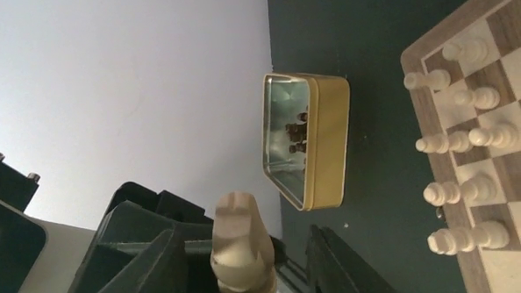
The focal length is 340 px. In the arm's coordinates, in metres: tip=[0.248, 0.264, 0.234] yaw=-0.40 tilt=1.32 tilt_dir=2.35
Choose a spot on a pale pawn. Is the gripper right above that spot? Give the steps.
Pale pawn: pixel (488, 234)
Spot straight below the gripper: (246, 244)
Offset right in the image ≈ -0.082 m (measured in the arm's xy plane; from this camera angle, the point appears right of the landing spot)
Offset up in the image ≈ -0.050 m (measured in the arm's xy plane; from this camera angle, the point appears above the landing spot)
Image right, in the arm's axes = (cos(yaw), sin(yaw)) = (cos(-0.40), sin(-0.40)) = (0.921, -0.389)
Image up, in the arm's axes = (-sin(yaw), cos(yaw)) = (0.389, 0.921)
Move = offset right × image right + offset up × image up = -0.082 × (0.921, -0.389) + (-0.050) × (0.389, 0.921) = (-0.095, -0.014) m
Goal = tip + move = (0.248, 0.264) + (-0.095, -0.014) = (0.153, 0.250) m
Length of the move = √((-0.095)² + (-0.014)²) = 0.096 m
Lined up (within 0.02 m)? 0.096 ≥ 0.02, so no
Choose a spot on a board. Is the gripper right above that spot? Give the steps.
Board: pixel (490, 17)
Spot straight below the gripper: (246, 244)
Offset right in the image ≈ -0.096 m (measured in the arm's xy plane; from this camera angle, the point appears right of the landing spot)
Offset up in the image ≈ 0.095 m
Image right, in the arm's axes = (cos(yaw), sin(yaw)) = (cos(-0.40), sin(-0.40)) = (0.921, -0.389)
Image up, in the arm's axes = (-sin(yaw), cos(yaw)) = (0.389, 0.921)
Move = offset right × image right + offset up × image up = -0.096 × (0.921, -0.389) + 0.095 × (0.389, 0.921) = (-0.051, 0.125) m
Goal = tip + move = (0.248, 0.264) + (-0.051, 0.125) = (0.197, 0.389) m
Length of the move = √((-0.051)² + 0.125²) = 0.135 m
Lined up (within 0.02 m)? 0.135 ≥ 0.02, so no
